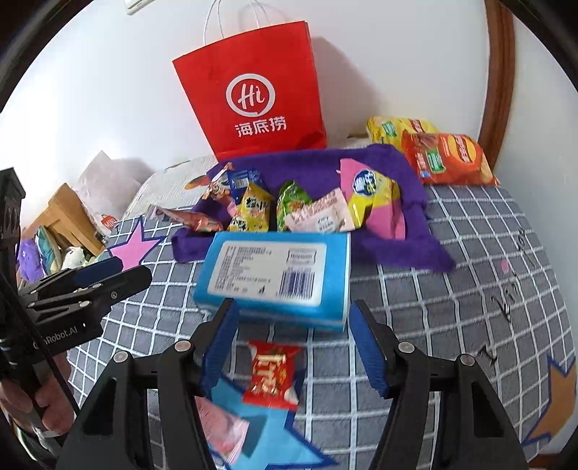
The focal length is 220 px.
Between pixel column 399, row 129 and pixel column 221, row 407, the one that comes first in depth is pixel column 221, row 407.
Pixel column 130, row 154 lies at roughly 49.3 cm from the camera.
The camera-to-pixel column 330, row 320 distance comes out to 18.3 cm.
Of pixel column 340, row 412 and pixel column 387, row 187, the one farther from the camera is pixel column 387, row 187.
